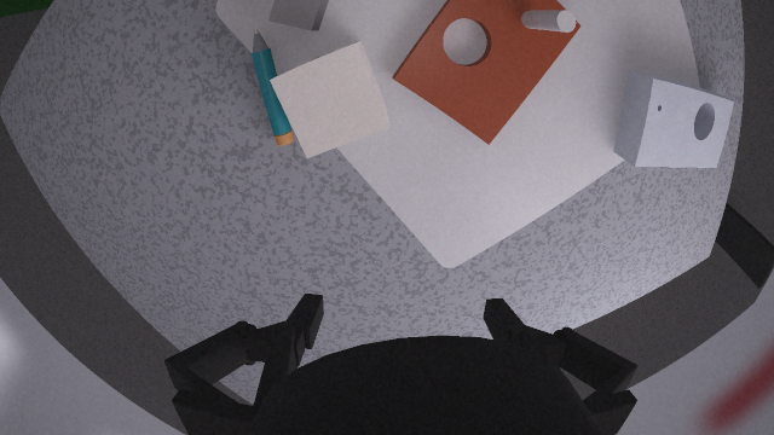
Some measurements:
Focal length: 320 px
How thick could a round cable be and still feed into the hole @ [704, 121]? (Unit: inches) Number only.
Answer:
1.6
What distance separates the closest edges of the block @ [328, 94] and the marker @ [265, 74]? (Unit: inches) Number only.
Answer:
0.4
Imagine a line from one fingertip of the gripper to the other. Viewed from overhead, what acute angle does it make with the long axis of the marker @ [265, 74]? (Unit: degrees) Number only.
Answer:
79
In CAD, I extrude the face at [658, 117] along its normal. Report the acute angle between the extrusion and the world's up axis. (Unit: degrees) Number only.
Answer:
0
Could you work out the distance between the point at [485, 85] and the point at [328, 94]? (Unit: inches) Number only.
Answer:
4.5
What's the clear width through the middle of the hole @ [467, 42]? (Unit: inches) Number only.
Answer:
1.4
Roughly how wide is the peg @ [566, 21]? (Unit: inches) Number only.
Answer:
0.5
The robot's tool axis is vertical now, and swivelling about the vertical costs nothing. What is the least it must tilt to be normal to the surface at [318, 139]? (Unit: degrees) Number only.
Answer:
0
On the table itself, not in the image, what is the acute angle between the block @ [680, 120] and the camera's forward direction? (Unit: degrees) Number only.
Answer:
90
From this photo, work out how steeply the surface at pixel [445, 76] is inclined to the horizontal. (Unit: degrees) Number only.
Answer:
0
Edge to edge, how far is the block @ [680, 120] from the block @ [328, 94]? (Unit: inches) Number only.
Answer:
8.5
